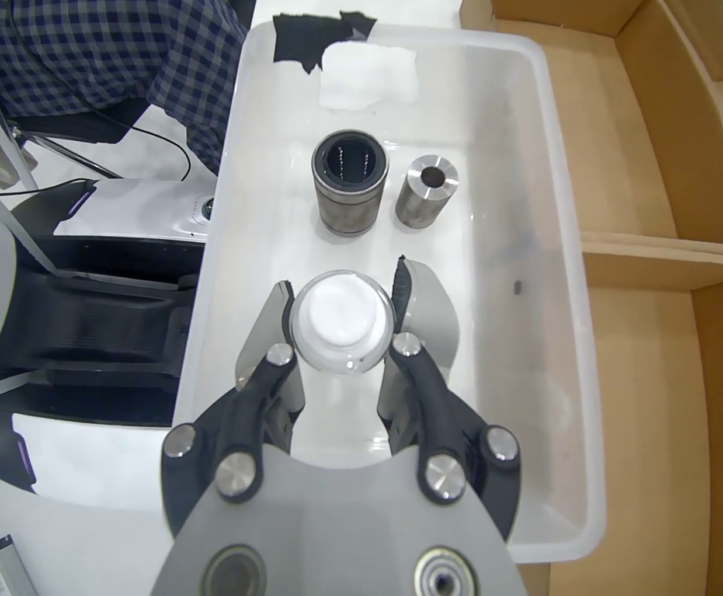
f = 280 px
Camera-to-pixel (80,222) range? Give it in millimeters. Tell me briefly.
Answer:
Pixel (80,222) is at a depth of 467 millimeters.
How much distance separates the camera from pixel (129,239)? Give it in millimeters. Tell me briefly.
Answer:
The distance from the camera to pixel (129,239) is 468 millimeters.
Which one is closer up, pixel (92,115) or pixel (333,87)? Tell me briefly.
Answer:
Between pixel (92,115) and pixel (333,87), the one closer to the camera is pixel (333,87).
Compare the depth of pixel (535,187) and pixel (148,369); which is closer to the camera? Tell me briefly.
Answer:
The nearer to the camera, of pixel (535,187) and pixel (148,369), is pixel (535,187).
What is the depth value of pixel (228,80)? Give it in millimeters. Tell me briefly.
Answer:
Relative to the camera, pixel (228,80) sits at a depth of 356 millimeters.
